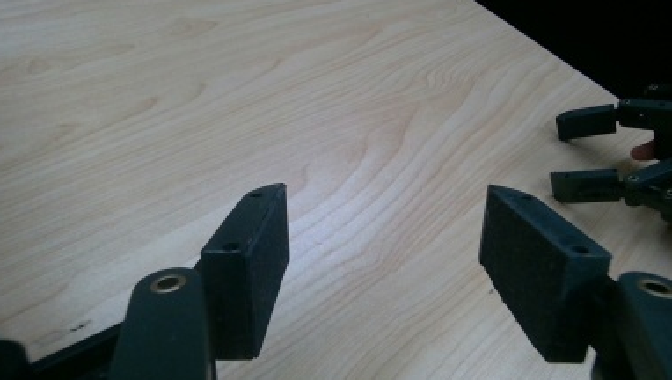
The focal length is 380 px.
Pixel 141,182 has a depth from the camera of 0.21 metres.
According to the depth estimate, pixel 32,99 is 0.23 metres from the camera.
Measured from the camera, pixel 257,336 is 0.08 metres away.
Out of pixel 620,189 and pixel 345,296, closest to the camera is pixel 345,296.
